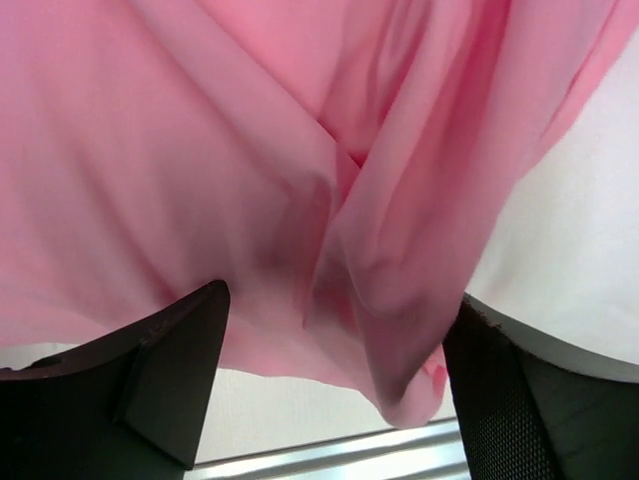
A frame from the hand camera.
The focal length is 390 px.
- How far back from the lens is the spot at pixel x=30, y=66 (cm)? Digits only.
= 12.6
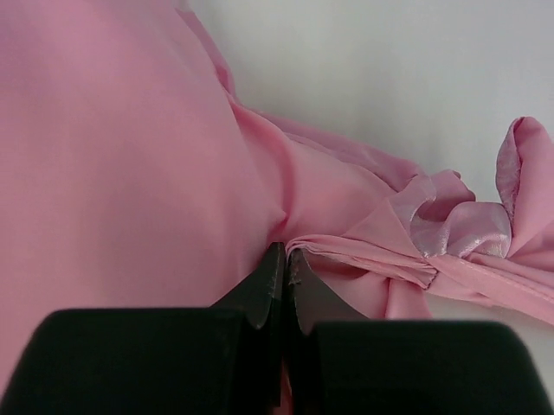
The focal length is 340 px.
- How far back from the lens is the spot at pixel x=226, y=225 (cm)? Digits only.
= 16.6
